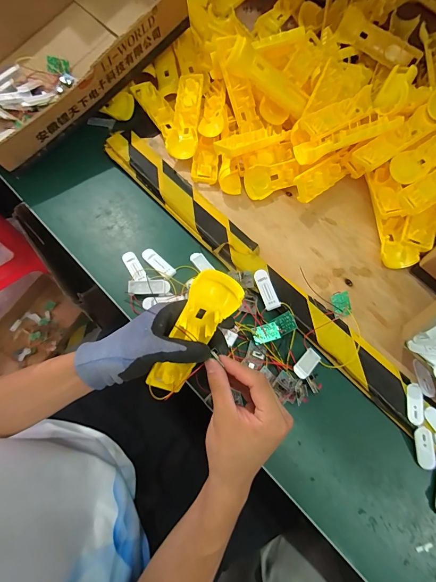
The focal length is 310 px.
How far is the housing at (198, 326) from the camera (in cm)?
33.0
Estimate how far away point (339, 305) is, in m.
0.425
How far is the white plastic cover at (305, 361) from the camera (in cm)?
40.3
